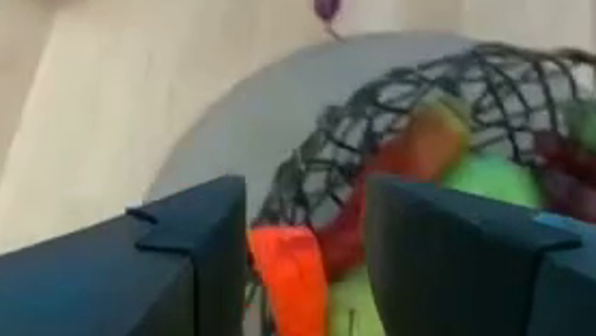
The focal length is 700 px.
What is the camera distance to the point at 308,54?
47.7 cm

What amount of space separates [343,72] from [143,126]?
140 millimetres

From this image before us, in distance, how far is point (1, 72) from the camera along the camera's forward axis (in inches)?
17.69

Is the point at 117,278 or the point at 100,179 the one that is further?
the point at 100,179

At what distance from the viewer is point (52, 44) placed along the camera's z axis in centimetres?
46.0

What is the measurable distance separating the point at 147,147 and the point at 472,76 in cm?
20.4

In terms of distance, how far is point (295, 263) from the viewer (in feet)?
0.982

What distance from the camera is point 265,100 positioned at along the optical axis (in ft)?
1.522

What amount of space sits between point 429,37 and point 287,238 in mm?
247

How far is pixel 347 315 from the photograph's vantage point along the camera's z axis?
333 millimetres

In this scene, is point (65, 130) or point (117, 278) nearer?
point (117, 278)

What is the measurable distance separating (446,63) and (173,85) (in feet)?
0.624

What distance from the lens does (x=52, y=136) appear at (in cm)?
44.0

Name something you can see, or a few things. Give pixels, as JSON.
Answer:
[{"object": "basket", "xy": [551, 89]}]

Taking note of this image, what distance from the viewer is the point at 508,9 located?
0.508m

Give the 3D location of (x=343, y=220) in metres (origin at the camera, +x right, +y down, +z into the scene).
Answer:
(0.022, 0.026, 0.357)

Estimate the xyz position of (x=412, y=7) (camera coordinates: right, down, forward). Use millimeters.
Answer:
(81, -115, 499)

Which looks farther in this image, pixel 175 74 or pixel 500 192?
pixel 175 74
